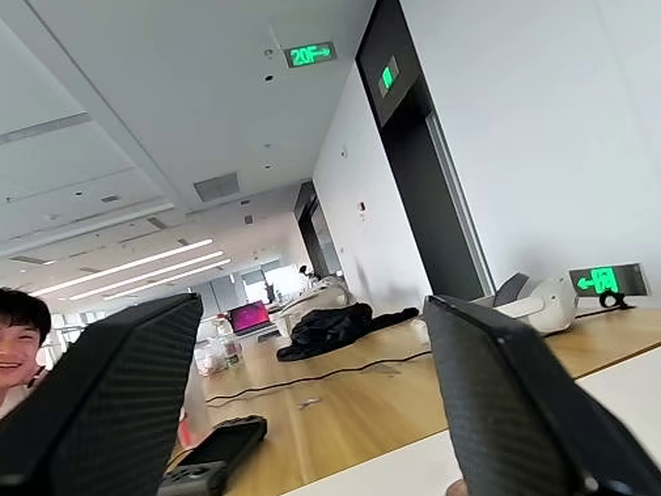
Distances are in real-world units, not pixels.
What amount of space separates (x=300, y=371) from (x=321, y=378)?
0.504 ft

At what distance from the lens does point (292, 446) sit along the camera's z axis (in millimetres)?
533

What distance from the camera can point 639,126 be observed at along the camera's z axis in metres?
1.239

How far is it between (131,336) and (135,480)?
2.6 centimetres

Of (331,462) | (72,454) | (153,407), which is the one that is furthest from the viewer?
(331,462)

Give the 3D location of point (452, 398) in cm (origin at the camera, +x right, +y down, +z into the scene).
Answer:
(2.7, 3.3, 8.5)

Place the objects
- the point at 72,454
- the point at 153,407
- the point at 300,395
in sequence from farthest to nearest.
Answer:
the point at 300,395 > the point at 153,407 > the point at 72,454

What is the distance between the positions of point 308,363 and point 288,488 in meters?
0.640

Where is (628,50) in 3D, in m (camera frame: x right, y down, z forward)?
(0.865, -0.568, 1.221)

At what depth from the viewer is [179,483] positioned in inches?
17.66

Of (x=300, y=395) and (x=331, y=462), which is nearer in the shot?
(x=331, y=462)

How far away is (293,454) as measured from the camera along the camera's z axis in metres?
0.506

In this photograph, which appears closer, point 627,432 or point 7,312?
point 627,432

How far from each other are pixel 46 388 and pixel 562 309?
711 millimetres

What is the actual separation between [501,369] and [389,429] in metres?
0.484

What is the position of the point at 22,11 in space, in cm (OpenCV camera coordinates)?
(-136.6, -104.8, 181.7)

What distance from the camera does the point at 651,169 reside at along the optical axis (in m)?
1.229

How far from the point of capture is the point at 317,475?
1.421 feet

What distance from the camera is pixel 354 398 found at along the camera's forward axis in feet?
2.174

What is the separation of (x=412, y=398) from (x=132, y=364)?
574 millimetres

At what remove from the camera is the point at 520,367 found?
2.43 inches

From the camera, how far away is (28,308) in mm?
865
